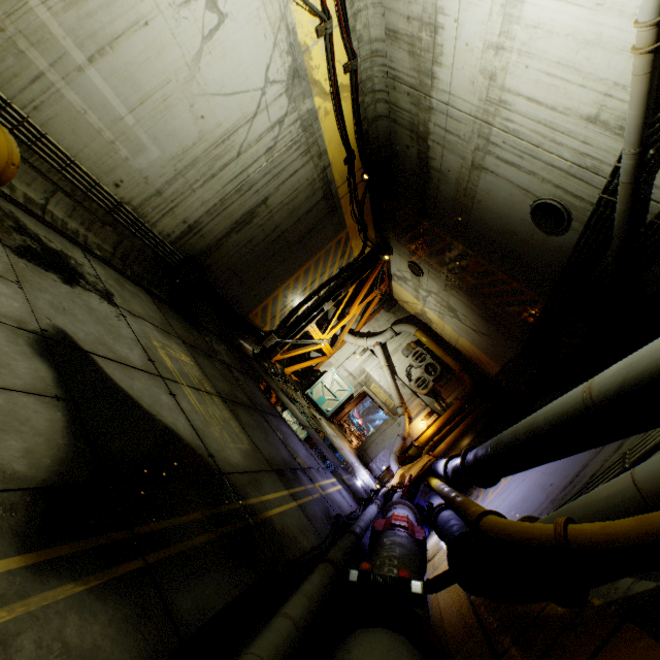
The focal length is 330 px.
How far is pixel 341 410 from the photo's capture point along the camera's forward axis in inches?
682

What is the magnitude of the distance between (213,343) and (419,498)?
23.5 ft

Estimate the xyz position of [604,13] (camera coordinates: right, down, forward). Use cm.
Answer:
(345, -396, 414)

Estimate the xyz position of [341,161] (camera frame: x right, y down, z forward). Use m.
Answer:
(0.32, -4.56, 8.92)

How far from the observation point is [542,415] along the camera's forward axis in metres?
3.32

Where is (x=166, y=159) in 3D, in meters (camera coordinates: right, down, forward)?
(-2.97, -3.10, 6.00)

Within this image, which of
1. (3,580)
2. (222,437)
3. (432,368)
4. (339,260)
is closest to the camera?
(3,580)

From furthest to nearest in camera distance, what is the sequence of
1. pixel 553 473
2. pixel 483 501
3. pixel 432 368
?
pixel 432 368 > pixel 483 501 > pixel 553 473

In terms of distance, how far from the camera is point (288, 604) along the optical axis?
7.69 feet

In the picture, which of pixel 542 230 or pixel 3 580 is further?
pixel 542 230

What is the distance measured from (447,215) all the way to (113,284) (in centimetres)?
840

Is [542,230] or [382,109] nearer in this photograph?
[542,230]

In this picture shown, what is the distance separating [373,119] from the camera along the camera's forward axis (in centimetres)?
860

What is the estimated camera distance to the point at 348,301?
60.5 ft

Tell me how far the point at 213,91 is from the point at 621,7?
5.84 meters

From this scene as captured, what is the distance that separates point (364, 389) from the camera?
1748 centimetres

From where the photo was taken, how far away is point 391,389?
639 inches

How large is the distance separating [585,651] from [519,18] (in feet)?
24.4

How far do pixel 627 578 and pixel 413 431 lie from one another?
1317 cm

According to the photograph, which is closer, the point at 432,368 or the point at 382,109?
the point at 382,109

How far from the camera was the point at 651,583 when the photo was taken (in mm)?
2490

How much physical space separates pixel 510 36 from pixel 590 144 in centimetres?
210

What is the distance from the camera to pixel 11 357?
2354 millimetres
